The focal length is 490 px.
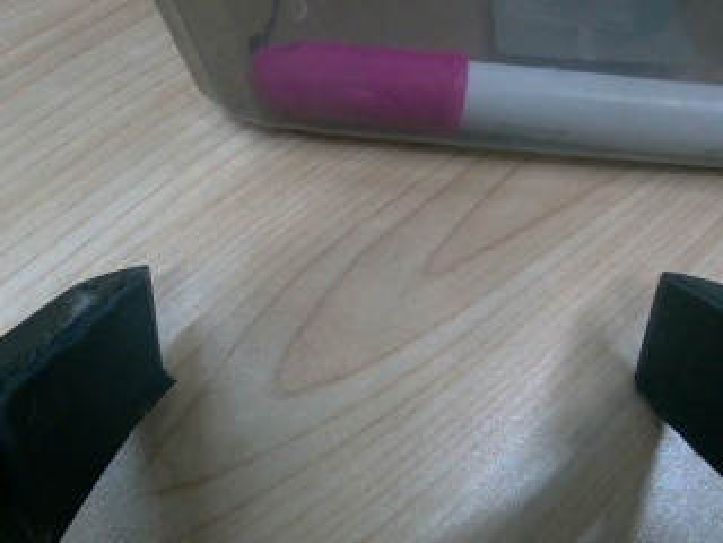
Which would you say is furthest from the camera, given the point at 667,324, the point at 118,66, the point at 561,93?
the point at 118,66

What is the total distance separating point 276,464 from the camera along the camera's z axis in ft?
0.301

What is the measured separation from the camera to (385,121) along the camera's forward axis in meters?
0.109

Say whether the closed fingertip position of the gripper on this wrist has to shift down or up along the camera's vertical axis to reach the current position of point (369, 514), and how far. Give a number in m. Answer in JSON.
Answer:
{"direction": "down", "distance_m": 0.037}

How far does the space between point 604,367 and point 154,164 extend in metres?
0.111

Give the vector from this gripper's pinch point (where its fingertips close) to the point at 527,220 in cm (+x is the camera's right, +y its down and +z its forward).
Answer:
(3.1, -1.9, 0.1)

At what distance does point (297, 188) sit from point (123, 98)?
0.054 meters

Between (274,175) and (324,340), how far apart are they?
0.043 meters

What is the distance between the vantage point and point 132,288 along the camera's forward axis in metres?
0.076

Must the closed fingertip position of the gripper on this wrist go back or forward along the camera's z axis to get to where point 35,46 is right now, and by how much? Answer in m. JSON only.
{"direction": "forward", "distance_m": 0.019}

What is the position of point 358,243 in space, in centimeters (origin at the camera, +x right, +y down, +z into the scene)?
(-0.1, -0.6, 11.1)

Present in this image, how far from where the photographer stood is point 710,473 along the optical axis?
0.093 metres

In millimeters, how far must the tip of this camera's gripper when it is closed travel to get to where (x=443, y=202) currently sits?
27

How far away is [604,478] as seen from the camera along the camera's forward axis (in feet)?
0.304

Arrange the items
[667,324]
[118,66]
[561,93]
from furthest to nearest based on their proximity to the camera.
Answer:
[118,66] > [561,93] > [667,324]

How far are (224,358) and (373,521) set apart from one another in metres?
0.042

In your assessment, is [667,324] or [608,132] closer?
[667,324]

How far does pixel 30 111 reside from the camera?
12.3cm

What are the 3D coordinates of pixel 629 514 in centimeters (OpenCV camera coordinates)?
(4.9, 4.5, 9.0)

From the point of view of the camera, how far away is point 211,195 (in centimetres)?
11.5

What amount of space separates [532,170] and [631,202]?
0.024 m

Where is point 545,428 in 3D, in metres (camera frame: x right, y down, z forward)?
(0.036, 0.031, 0.096)

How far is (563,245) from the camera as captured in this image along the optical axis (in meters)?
0.112

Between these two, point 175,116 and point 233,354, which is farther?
point 175,116

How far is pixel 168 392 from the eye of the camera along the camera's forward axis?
0.316ft

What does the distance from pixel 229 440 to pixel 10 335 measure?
0.044 m

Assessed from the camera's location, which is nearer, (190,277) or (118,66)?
(190,277)
